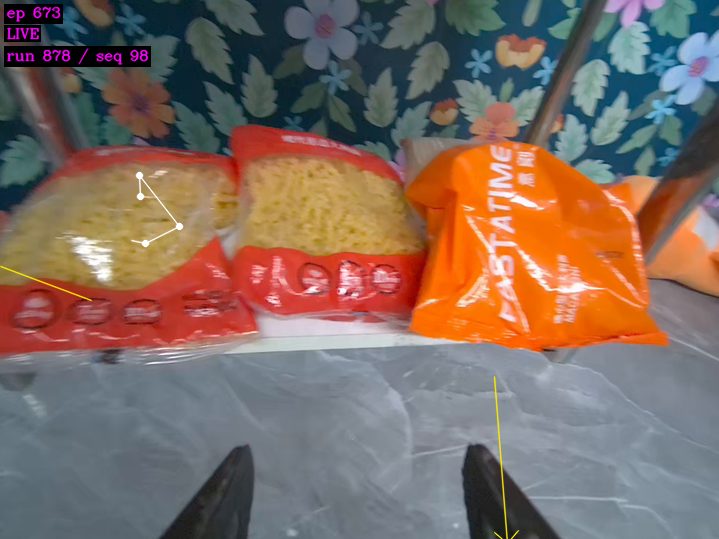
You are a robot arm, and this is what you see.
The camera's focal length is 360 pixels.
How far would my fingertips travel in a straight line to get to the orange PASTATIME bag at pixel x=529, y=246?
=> 7.9 in
